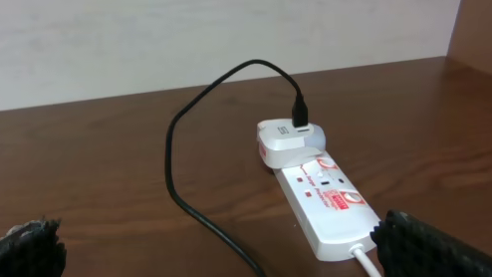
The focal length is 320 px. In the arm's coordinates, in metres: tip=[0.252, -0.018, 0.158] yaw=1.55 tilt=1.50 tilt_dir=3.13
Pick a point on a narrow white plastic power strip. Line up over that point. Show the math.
Narrow white plastic power strip: at (337, 217)
Where the gripper would land: below the picture
Error right in the picture: about 0.100 m
Error up in the picture: about 0.147 m
Picture right, in the arm's axes = (cos(yaw), sin(yaw)) = (cos(1.55), sin(1.55)) = (0.021, 1.000)
Picture up, in the arm's axes = (-sin(yaw), cos(yaw)) = (-1.000, 0.021)
Move = error right * picture right + error up * picture up = 0.100 * (0.021, 1.000) + 0.147 * (-1.000, 0.021) = (-0.145, 0.103) m
New position = tip + move = (0.252, -0.018) + (-0.145, 0.103) = (0.107, 0.085) m
Distance to move = sqrt((-0.145)^2 + 0.103^2) = 0.178 m
Lined up before moving (within 0.02 m)? 0.178 >= 0.02, so no
